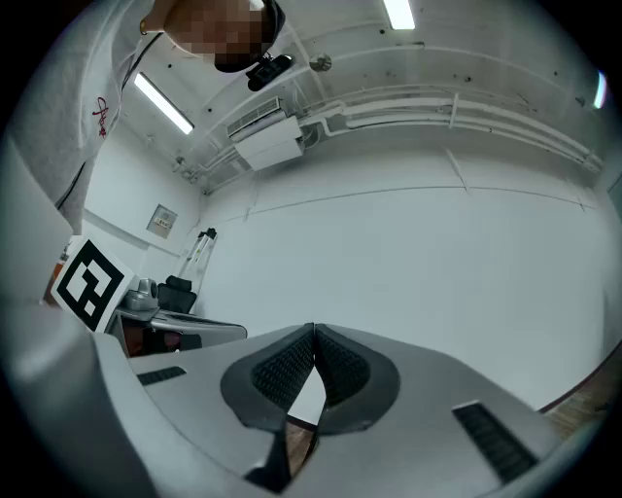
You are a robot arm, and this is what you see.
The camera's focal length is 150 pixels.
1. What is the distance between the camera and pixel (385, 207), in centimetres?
111.1
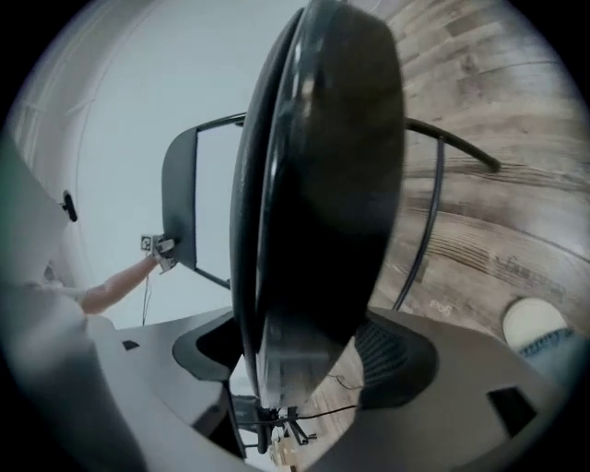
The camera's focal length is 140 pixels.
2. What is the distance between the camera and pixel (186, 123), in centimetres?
55.0
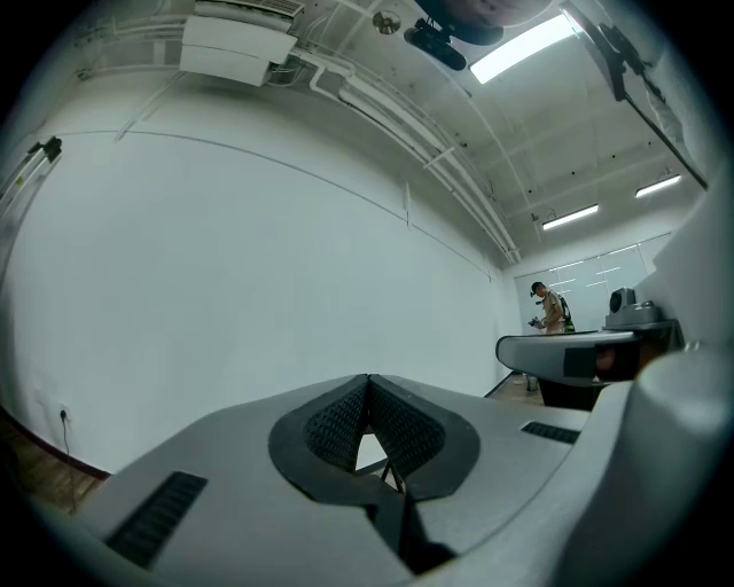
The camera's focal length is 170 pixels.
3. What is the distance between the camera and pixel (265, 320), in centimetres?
74.4
